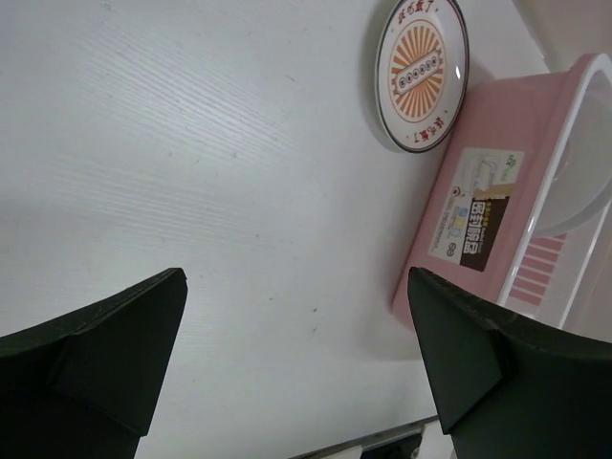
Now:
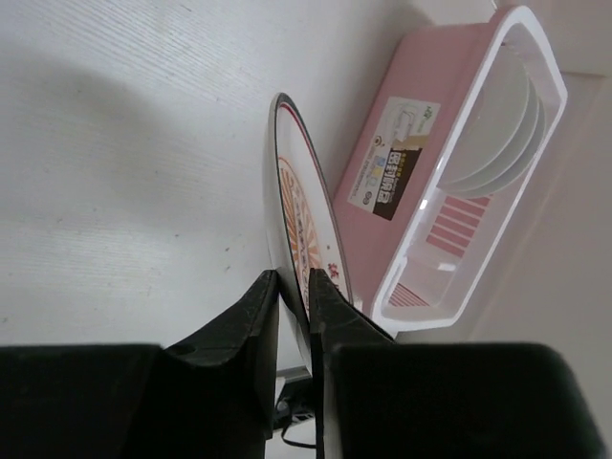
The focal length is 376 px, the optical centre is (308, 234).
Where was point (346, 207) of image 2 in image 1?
[428, 261]
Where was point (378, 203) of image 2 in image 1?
[464, 254]
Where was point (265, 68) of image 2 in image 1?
[354, 128]
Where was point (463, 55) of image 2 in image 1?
[544, 104]
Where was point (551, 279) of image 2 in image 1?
out of view
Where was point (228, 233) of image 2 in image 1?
[316, 293]
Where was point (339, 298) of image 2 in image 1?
on the gripper
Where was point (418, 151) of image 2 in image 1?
[505, 199]
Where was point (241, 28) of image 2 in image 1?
[335, 92]
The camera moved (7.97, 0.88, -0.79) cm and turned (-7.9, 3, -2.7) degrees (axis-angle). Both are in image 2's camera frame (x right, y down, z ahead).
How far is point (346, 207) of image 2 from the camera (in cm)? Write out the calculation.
Match in image 1: (428, 261)
Lens distortion: small
Corrected for the turn = (428, 261) rotated by (7.9, -3, 2.7) degrees = (406, 214)
Disparity in x = 406 - 346 = 60 px
Pixels from centre = 406 - 308 = 98 px
Depth = (focal length * move right - pixels from centre * move ahead) / disparity = (376 * 7.97 - 98 * (-0.79)) / 60 = (2996.72 - (-77.42)) / 60 = 3074.14 / 60 = 51.2 cm
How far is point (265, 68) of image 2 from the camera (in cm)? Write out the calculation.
Match in image 1: (354, 128)
Lens distortion: small
Corrected for the turn = (354, 128) rotated by (7.9, -3, 2.7) degrees = (342, 72)
Disparity in x = 342 - 265 = 77 px
Pixels from centre = 342 - 308 = 34 px
Depth = (focal length * move right - pixels from centre * move ahead) / disparity = (376 * 7.97 - 34 * (-0.79)) / 77 = (2996.72 - (-26.86)) / 77 = 3023.58 / 77 = 39.3 cm
